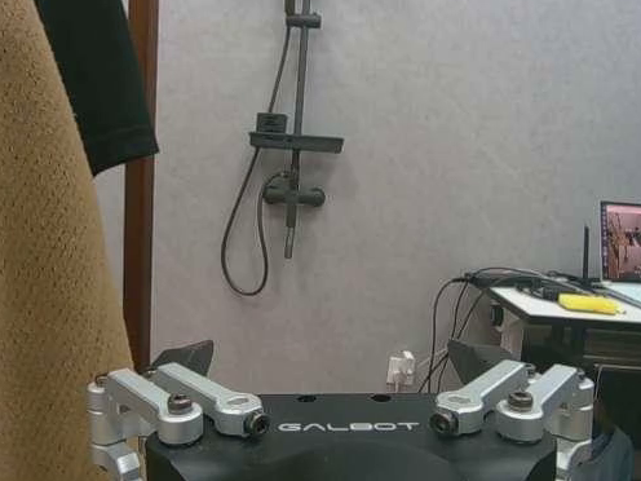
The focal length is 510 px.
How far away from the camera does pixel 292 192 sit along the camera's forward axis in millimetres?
1537

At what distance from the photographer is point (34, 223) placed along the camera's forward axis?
259mm

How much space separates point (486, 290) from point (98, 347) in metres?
1.247

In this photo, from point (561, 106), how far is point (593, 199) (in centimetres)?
31.5

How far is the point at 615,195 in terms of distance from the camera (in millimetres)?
1643

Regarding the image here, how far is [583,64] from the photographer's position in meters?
1.591

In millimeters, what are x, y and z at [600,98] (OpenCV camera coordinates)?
(879, -445, 1605)

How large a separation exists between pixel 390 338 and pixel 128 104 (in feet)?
4.740

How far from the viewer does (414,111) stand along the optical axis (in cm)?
160.3

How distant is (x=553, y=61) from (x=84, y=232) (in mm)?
1660

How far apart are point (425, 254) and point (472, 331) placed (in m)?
0.286

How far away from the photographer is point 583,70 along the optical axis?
1.593 m

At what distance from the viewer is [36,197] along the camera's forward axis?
0.259 m

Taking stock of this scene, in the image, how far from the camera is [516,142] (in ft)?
5.309

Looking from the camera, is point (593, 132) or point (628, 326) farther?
point (593, 132)

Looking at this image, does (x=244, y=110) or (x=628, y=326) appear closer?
(x=628, y=326)

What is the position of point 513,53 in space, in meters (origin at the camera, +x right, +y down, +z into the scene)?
(0.601, -0.583, 1.584)

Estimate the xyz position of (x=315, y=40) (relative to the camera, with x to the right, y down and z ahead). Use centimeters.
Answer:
(-1.5, -62.3, 157.2)

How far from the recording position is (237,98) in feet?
5.217

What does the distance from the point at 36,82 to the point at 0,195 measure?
6.2cm
